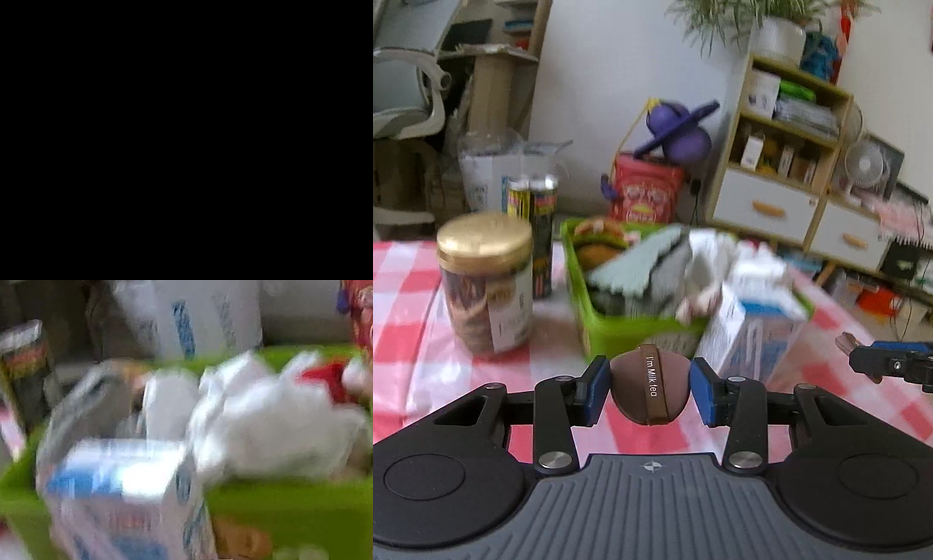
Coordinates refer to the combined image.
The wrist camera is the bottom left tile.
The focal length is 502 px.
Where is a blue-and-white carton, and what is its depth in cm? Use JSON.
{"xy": [135, 513], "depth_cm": 21.7}
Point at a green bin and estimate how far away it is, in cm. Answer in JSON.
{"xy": [296, 500], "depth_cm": 25.5}
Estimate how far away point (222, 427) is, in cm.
25.5
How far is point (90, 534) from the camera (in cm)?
23.4
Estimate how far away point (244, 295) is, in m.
1.153
